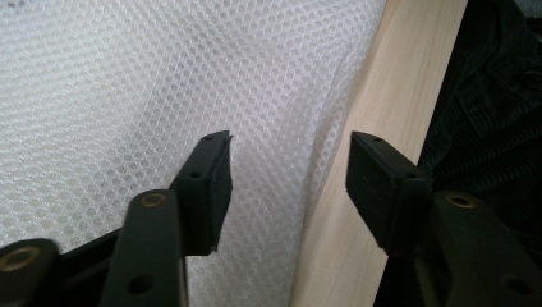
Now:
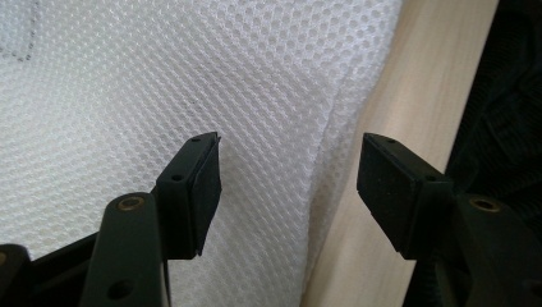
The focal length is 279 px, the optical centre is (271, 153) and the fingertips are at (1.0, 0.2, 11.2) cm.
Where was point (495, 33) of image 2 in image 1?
[468, 17]
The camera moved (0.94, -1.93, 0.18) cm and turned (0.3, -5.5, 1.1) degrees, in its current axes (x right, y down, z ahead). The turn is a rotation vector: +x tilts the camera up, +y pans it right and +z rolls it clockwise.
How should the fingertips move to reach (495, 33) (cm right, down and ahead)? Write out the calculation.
Same point in image 1: (468, 17)
Lens distortion: small
Without the rotation = (468, 17) rotated by (-0.3, 5.5, -1.1) degrees = (508, 4)
Disparity in y = 4 − 33 = -29 px
Pixels from centre = 4 − 153 = -149 px
Depth = (focal length × move down − pixels from centre × move ahead) ÷ disparity = (279 × (-1.93) − (-149) × 0.18) ÷ (-29) = (-538.47 − (-26.82)) ÷ (-29) = -511.65 ÷ (-29) = 17.6 cm
Right of the camera ≈ 14.3 cm
Down from the camera ≈ -7.7 cm
Offset = (right, down, depth) − fingertips = (14.3, -7.7, 17.6) − (1.0, 0.2, 11.2) = (13.3, -7.9, 6.4) cm
Between the fingers? no
